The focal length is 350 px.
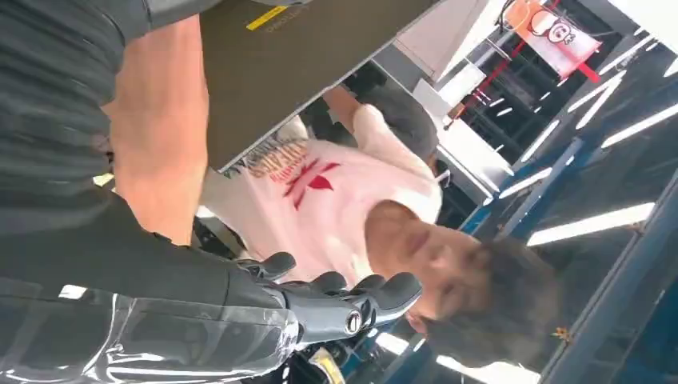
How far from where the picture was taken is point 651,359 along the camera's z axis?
6.118 ft

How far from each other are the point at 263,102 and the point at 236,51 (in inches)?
3.51

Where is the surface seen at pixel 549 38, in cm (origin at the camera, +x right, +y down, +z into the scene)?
(39.6, -29.5, 64.4)

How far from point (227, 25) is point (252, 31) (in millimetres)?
38

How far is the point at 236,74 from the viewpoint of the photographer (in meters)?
0.36

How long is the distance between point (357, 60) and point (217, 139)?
160mm

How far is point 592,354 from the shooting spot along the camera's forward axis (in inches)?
83.44

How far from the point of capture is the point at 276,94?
34.4 centimetres

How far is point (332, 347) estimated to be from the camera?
2.05 meters

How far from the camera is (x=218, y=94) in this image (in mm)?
354

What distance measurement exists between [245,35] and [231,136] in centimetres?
14.6

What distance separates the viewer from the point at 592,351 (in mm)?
2124

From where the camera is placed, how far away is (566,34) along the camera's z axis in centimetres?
63.4

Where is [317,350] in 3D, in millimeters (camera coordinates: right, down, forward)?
(-126, 878, 1941)

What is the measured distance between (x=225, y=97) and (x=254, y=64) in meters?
0.05

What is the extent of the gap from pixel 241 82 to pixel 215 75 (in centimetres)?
3.5

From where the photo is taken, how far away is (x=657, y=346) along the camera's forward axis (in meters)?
1.89

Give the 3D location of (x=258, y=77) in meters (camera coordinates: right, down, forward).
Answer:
(-0.084, -0.122, 0.358)
